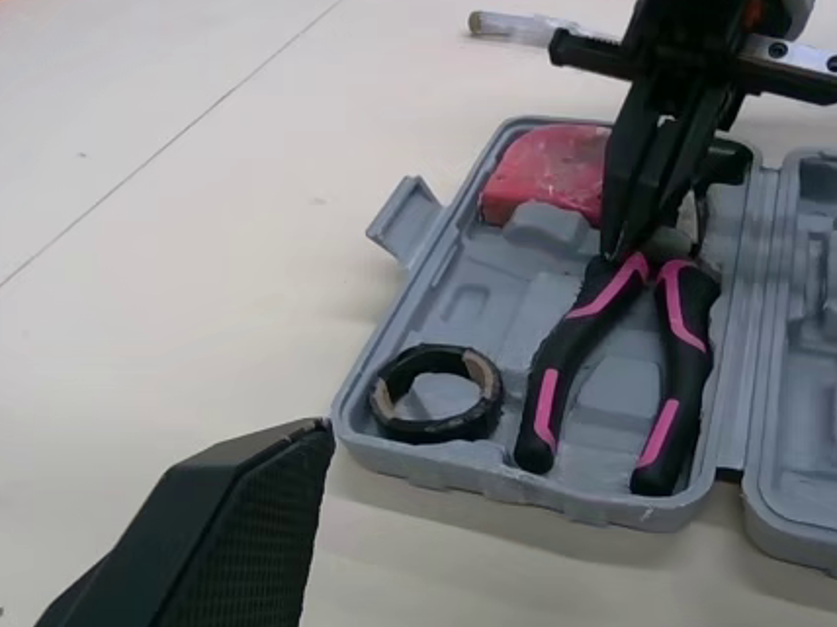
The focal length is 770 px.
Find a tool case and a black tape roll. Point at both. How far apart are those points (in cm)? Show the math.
Tool case: pixel (832, 249), depth ≈ 28.6 cm
Black tape roll: pixel (476, 424), depth ≈ 24.1 cm
Gap in the image plane ≈ 14.4 cm
Depth gap = 28.6 - 24.1 = 4.5 cm
Distance = √(gap in the image plane² + depth gap²) = √(14.4² + 4.5²) = 15.1 cm
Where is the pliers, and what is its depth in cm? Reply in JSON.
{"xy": [687, 290], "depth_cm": 27.4}
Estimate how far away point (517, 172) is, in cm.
32.7
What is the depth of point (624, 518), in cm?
21.7
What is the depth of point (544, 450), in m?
0.227
